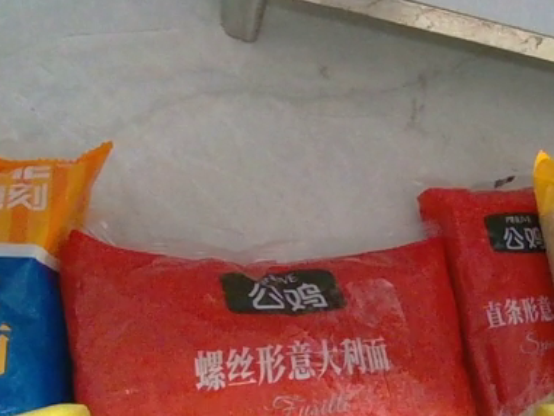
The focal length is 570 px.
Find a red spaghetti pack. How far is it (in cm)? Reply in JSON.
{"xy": [281, 408], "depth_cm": 20.0}
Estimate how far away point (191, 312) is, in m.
0.205
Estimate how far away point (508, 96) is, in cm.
35.7
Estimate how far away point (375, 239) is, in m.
0.293
